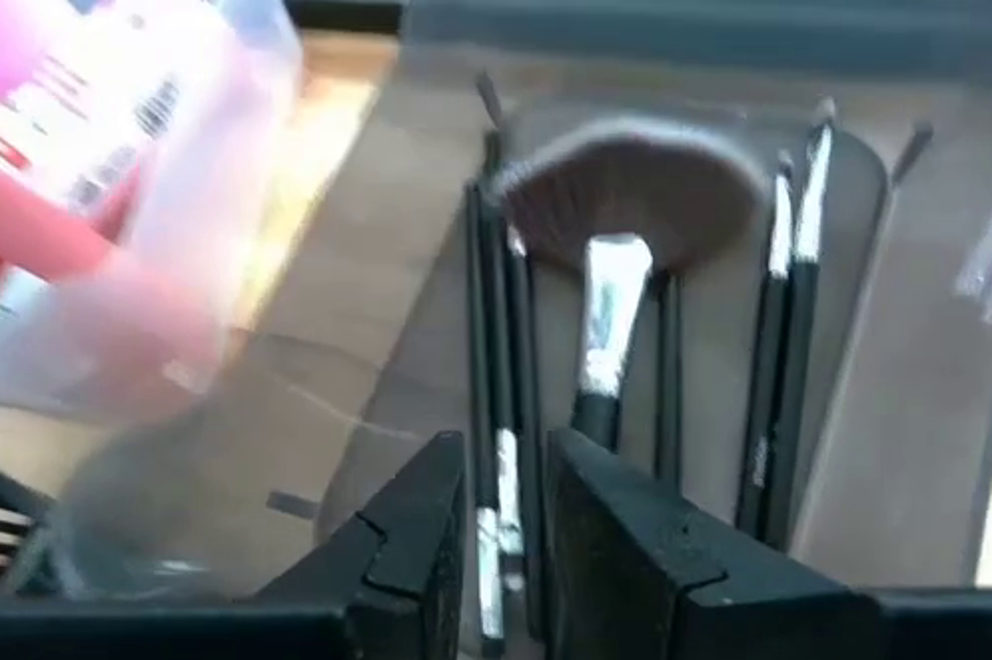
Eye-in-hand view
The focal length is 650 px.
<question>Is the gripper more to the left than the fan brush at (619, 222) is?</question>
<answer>Yes.</answer>
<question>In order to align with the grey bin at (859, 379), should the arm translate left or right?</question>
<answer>Right.</answer>
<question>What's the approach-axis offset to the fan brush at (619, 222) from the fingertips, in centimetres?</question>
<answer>Around 10 centimetres.</answer>
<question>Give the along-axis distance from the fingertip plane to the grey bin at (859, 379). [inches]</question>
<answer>Around 2 inches.</answer>
